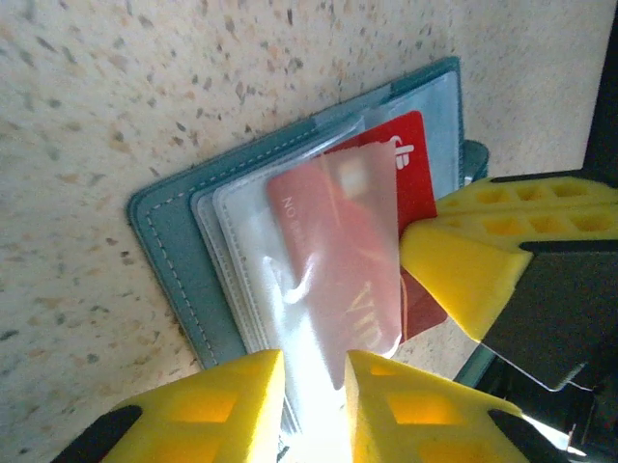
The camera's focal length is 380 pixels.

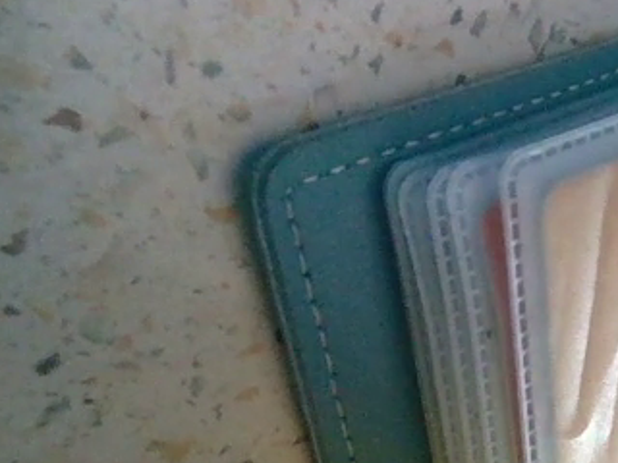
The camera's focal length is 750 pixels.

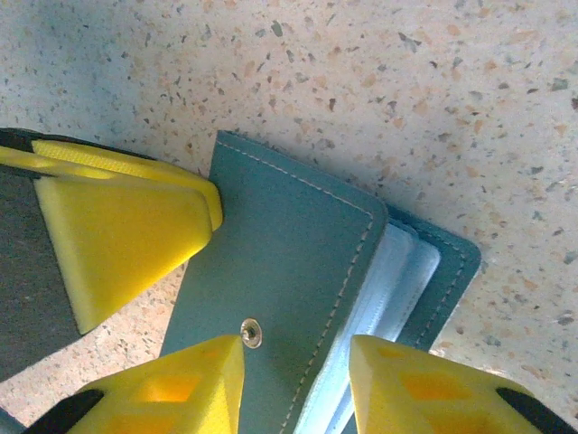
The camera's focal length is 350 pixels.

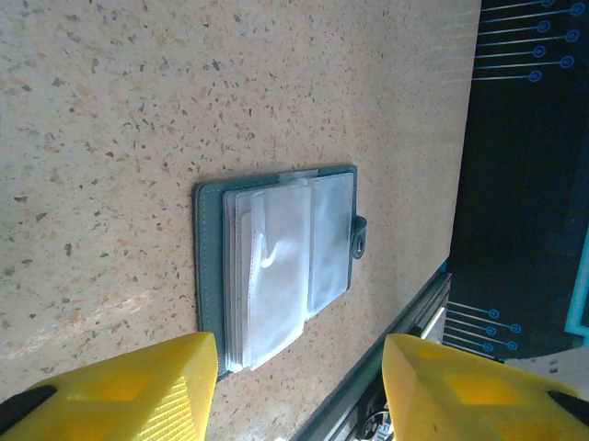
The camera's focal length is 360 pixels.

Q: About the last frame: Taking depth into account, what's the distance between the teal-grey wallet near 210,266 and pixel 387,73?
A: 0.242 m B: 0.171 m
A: A
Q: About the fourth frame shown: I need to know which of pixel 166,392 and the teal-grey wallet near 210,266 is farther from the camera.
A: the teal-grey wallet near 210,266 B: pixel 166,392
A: A
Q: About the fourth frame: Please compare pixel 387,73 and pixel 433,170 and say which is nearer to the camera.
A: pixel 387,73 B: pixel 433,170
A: A
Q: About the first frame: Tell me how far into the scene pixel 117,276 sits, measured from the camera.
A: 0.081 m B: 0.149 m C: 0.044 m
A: A
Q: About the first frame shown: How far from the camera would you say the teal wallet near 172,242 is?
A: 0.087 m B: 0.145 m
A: A
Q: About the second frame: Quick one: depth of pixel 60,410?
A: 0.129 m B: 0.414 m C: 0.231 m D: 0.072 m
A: D
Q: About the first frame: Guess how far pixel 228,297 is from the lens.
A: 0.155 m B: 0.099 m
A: B
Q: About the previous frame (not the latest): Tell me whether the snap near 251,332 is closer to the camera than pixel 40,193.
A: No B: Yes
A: A
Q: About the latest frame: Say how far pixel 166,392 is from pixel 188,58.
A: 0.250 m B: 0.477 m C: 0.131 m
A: C
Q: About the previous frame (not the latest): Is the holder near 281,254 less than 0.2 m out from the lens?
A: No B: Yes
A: B
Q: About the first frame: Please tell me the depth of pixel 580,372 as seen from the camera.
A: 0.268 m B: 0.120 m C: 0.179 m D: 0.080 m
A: B
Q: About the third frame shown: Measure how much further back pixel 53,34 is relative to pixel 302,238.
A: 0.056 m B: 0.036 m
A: A
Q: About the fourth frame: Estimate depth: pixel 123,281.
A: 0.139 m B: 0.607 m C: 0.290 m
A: A
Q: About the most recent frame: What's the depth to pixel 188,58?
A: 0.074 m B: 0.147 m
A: B
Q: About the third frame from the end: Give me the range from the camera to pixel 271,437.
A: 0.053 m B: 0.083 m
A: B
